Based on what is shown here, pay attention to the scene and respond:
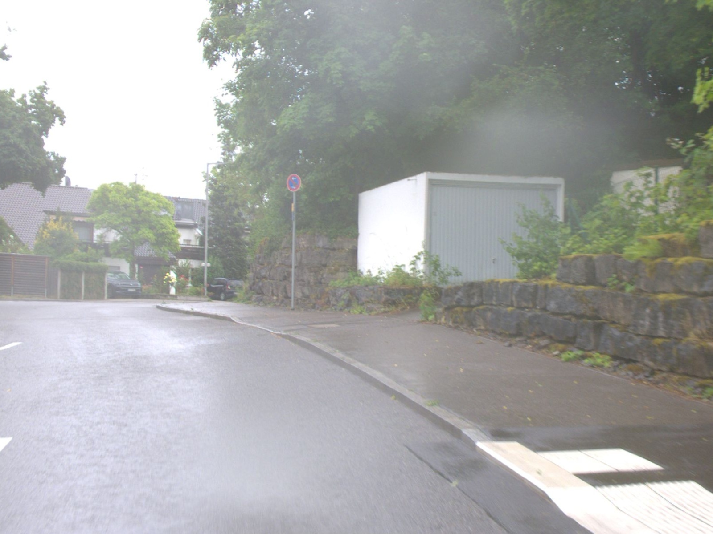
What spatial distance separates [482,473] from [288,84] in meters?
31.0

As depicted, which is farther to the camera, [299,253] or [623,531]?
[299,253]

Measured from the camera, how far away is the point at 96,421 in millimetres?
12121

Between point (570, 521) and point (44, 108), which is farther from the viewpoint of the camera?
point (44, 108)

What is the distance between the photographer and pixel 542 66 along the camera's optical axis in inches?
1545

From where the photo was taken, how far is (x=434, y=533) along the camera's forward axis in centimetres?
767

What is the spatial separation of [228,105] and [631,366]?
3317cm

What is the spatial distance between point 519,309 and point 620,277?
356cm

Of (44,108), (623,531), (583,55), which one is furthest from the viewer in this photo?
(44,108)

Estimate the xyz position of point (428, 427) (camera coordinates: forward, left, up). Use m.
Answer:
(11.89, -0.56, -1.24)

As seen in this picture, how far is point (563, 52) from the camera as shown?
3999 cm

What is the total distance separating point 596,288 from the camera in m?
17.7

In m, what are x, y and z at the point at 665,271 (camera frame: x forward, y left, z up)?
(15.73, -3.18, -0.04)

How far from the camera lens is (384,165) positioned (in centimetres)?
3739

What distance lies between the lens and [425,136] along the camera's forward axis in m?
37.9

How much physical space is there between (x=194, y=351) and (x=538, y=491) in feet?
34.4

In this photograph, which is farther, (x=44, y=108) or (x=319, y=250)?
(x=44, y=108)

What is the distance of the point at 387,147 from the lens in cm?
4560

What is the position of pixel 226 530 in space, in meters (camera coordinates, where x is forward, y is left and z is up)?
(7.74, 0.66, -1.33)

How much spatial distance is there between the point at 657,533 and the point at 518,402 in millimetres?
4977

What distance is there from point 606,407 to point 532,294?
7759 mm

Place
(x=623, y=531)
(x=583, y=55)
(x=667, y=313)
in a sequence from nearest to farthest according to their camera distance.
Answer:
(x=623, y=531)
(x=667, y=313)
(x=583, y=55)

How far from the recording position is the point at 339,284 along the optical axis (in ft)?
115
